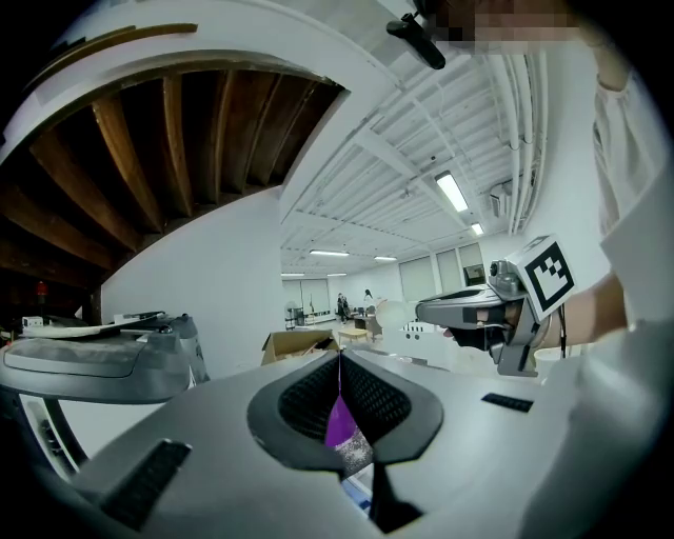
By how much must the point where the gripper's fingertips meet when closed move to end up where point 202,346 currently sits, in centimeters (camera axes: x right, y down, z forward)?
(-111.1, 57.2, 88.5)

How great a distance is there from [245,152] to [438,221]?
3.66 meters

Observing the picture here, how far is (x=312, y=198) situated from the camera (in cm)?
219.3

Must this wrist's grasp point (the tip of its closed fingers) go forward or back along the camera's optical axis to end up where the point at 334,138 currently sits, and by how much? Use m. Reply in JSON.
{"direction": "forward", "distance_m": 0.941}

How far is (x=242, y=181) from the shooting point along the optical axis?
1202 millimetres

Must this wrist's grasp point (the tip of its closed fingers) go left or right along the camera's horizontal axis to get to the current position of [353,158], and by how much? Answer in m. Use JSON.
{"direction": "right", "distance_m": 0.166}

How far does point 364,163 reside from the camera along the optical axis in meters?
1.63

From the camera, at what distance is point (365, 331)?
422.3cm

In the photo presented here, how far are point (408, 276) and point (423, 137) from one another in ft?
12.56

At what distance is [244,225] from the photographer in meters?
1.42

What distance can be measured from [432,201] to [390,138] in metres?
1.59

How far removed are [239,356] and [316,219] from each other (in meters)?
2.30

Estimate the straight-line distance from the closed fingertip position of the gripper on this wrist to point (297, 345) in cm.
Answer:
118.2

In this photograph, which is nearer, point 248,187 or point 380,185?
point 248,187

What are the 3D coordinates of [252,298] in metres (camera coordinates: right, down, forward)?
(-0.815, 0.266, 1.402)

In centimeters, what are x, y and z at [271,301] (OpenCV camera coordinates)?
(-67.7, 31.6, 153.6)

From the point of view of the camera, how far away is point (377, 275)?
15.639ft

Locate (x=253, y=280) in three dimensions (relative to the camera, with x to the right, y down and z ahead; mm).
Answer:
(-817, 96, 1435)

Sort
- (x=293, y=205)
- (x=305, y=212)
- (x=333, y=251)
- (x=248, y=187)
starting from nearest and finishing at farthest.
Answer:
(x=248, y=187) → (x=293, y=205) → (x=305, y=212) → (x=333, y=251)

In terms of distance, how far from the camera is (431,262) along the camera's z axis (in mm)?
4107

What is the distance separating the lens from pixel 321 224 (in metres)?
2.88

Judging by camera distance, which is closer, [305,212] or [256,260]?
[256,260]

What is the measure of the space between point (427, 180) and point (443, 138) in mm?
770

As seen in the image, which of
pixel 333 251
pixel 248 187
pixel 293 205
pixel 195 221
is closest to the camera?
pixel 195 221

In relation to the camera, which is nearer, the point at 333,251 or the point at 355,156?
the point at 355,156

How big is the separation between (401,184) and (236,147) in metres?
2.02

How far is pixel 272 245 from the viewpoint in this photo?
1.62m
